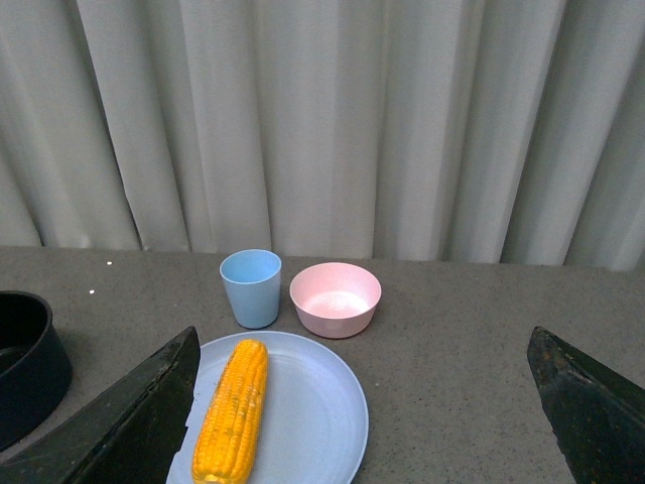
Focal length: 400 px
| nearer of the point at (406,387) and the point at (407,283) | the point at (406,387) |
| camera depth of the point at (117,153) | 0.585 m |
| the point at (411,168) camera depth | 0.606 m |
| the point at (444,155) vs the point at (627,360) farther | the point at (444,155) |
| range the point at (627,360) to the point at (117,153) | 0.730 m |
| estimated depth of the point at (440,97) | 0.541 m |
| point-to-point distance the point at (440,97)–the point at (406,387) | 0.378 m |
